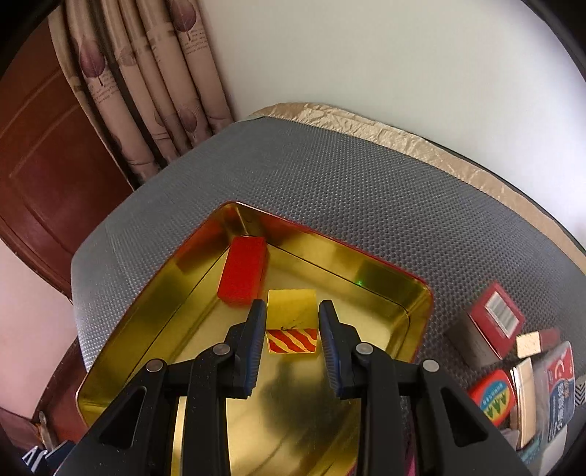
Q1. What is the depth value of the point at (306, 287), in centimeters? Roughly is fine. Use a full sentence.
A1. Relative to the camera, the point at (306, 287) sits at a depth of 19 cm.

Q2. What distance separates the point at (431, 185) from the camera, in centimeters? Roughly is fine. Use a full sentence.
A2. The distance from the camera to the point at (431, 185) is 26 cm.

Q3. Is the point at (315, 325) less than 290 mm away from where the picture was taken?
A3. Yes

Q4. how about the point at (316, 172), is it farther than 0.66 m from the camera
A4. No

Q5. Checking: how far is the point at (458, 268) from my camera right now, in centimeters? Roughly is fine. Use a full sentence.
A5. The distance between the lens and the point at (458, 268) is 18 cm.

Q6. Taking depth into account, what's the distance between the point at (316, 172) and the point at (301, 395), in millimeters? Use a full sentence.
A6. A string stretched from the point at (316, 172) to the point at (301, 395) would measure 267 mm.

